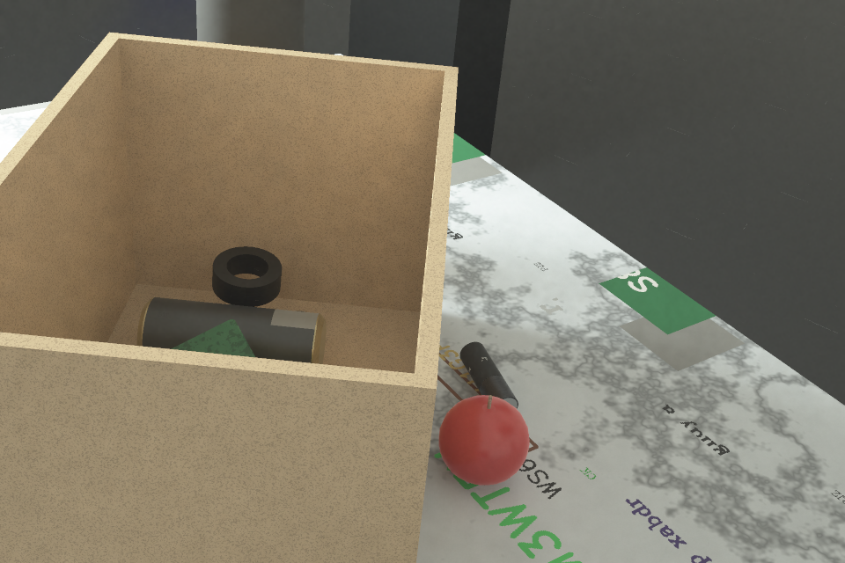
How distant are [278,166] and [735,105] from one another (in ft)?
8.06

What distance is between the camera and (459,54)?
2280mm

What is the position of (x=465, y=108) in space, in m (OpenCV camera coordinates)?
(0.093, -0.378, 2.368)

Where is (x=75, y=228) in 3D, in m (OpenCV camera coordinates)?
(-0.237, -0.036, 0.740)

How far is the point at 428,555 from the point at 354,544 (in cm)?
16.2

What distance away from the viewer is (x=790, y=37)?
140.65 inches

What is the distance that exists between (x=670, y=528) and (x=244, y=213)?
0.41m

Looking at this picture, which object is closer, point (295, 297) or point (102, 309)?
point (102, 309)

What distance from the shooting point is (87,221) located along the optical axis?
0.77 metres

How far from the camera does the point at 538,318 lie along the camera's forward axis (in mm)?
927

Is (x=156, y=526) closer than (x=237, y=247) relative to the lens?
Yes

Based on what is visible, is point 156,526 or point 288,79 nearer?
point 156,526

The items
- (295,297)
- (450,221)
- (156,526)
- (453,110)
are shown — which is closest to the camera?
(156,526)

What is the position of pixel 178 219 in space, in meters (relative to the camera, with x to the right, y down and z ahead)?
(-0.198, -0.050, 0.877)

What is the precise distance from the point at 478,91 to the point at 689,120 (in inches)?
32.78

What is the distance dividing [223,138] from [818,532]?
518mm

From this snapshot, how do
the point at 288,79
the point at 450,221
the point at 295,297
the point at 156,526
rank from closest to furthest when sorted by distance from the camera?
the point at 156,526, the point at 288,79, the point at 295,297, the point at 450,221

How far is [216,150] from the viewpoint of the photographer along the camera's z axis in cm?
84.1

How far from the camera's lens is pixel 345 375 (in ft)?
1.60

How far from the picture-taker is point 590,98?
9.868ft

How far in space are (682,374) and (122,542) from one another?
49.3cm

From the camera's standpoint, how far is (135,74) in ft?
2.66

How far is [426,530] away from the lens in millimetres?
712
